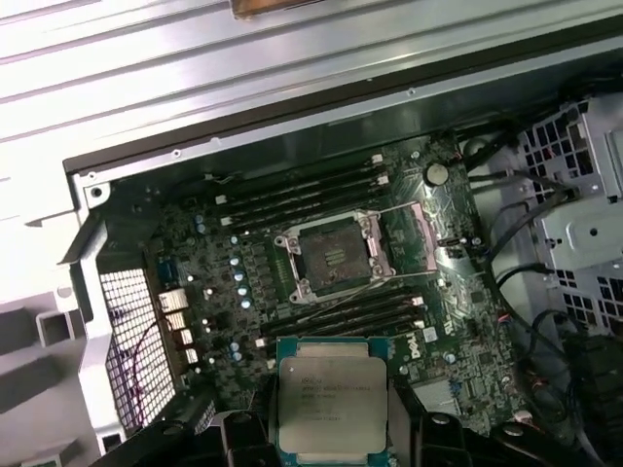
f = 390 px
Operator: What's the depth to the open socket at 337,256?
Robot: 36.5 centimetres.
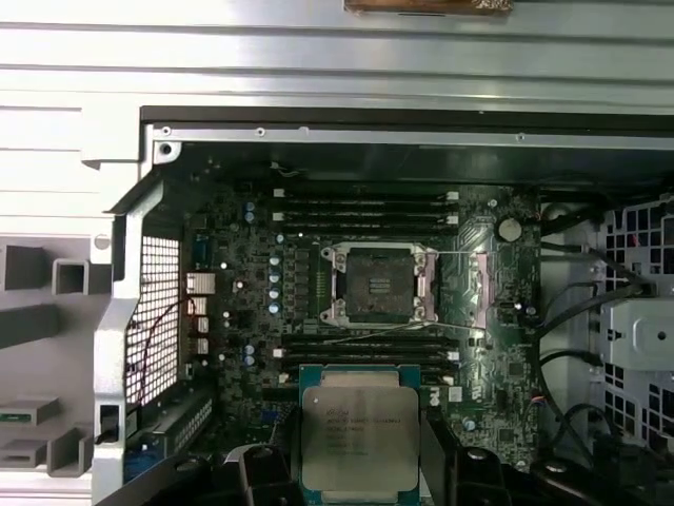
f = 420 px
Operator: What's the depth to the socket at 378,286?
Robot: 36.6 centimetres.
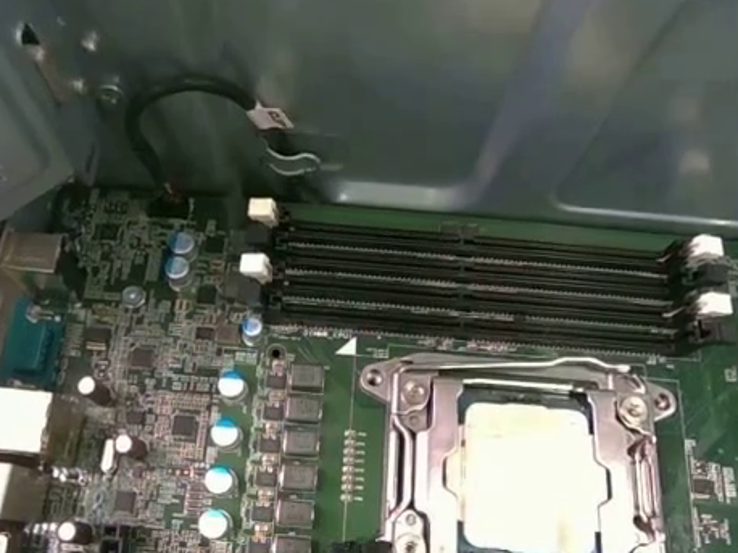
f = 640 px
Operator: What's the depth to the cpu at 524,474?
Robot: 19.2 centimetres.
